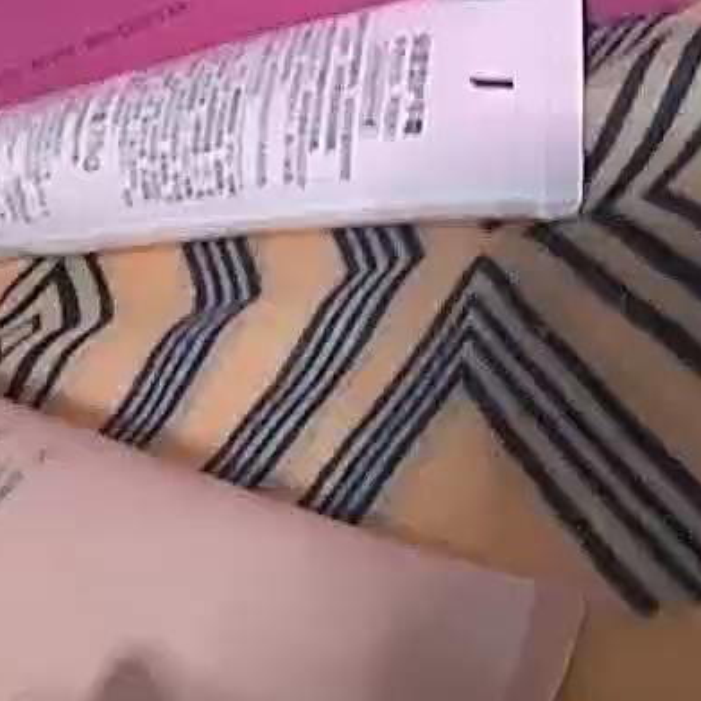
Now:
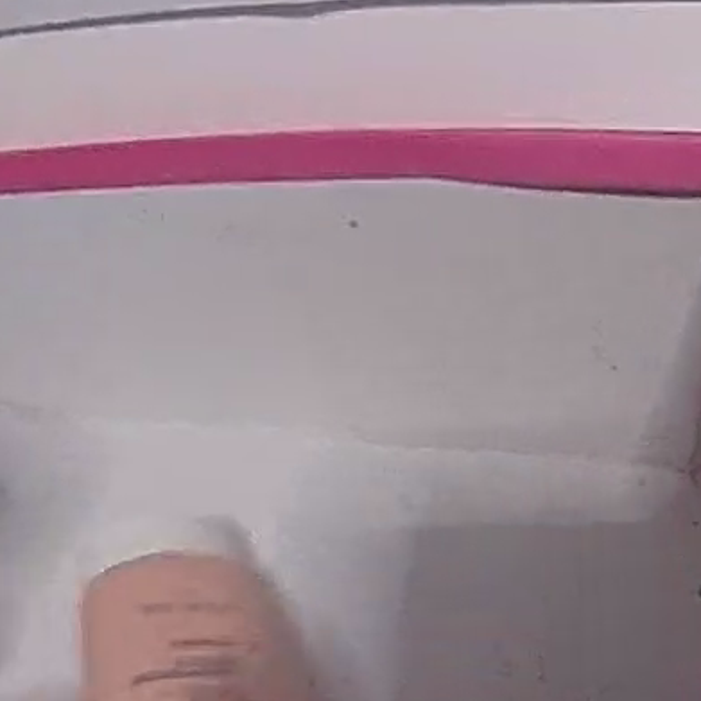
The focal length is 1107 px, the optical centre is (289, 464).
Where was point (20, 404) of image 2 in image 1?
out of view
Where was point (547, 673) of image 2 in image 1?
out of view
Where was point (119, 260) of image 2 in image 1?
out of view
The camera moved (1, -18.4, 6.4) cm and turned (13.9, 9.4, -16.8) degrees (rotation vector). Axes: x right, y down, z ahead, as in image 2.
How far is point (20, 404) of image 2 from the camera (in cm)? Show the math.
Match in image 1: out of view, so can't triangulate
Depth by eye ≈ 37.5 cm
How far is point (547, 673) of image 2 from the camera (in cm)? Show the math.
Match in image 1: out of view, so can't triangulate
Depth by eye ≈ 25.9 cm
